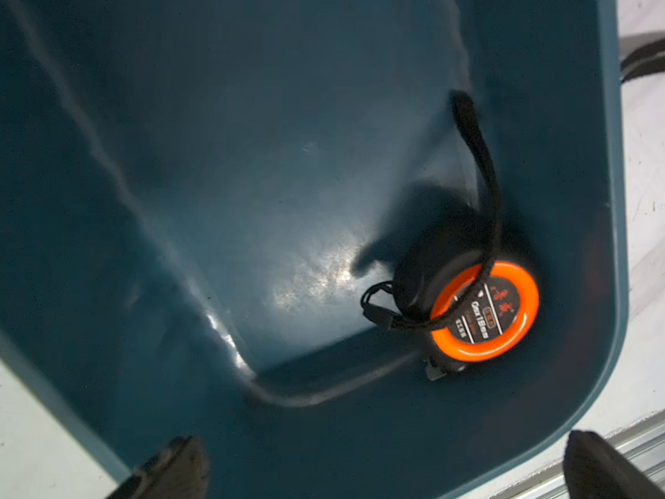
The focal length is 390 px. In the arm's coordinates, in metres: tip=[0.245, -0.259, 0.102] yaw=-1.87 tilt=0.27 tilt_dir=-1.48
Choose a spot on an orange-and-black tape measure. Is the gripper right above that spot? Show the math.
Orange-and-black tape measure: at (482, 310)
Where the gripper would land: (321, 282)
Offset right in the picture: about 0.058 m
Offset up in the picture: about -0.001 m
Picture right, in the arm's axes = (cos(yaw), sin(yaw)) = (cos(-1.87), sin(-1.87)) = (-0.295, -0.956)
Picture up, in the arm's axes = (-sin(yaw), cos(yaw)) = (0.956, -0.295)
Move = offset right * picture right + offset up * picture up = 0.058 * (-0.295, -0.956) + (-0.001) * (0.956, -0.295) = (-0.018, -0.055) m
New position = tip + move = (0.245, -0.259) + (-0.018, -0.055) = (0.227, -0.314) m
Length of the move = sqrt((-0.018)^2 + (-0.055)^2) = 0.058 m
Lined up (within 0.02 m)? 0.058 >= 0.02, so no
